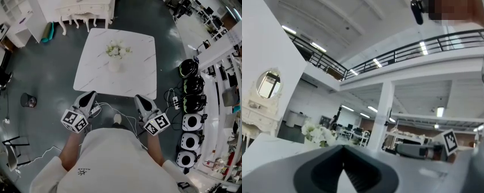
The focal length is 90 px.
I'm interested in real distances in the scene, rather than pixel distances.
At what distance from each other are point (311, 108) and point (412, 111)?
18.265 feet

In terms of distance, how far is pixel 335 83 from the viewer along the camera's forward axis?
3901 millimetres

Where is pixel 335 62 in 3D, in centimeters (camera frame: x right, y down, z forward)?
(-128.8, -174.0, 399.3)

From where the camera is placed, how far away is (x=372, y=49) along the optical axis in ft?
18.793

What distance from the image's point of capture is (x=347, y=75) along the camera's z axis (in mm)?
4526

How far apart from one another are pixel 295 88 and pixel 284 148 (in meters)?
3.969

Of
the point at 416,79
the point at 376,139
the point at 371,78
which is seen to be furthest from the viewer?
the point at 371,78

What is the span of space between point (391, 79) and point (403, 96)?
163.0 centimetres

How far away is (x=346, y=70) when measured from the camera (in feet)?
14.596

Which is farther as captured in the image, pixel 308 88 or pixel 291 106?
pixel 308 88

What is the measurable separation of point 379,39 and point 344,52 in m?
2.760

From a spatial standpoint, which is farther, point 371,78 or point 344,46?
point 344,46

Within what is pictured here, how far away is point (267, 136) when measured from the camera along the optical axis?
15.20 inches

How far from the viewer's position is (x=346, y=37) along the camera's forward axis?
521.4cm

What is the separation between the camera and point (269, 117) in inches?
30.23

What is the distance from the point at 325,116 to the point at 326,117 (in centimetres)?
7.3

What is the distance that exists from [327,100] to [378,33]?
4.668 m

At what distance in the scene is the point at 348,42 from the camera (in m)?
5.491

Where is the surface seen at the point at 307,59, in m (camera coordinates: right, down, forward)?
(-2.325, -1.705, 3.095)

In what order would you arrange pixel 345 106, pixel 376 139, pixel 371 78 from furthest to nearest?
pixel 345 106
pixel 371 78
pixel 376 139

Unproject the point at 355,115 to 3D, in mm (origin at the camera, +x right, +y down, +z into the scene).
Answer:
(-483, 1309, 5814)

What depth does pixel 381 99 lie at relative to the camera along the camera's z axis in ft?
7.260

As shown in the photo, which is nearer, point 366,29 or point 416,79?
point 416,79
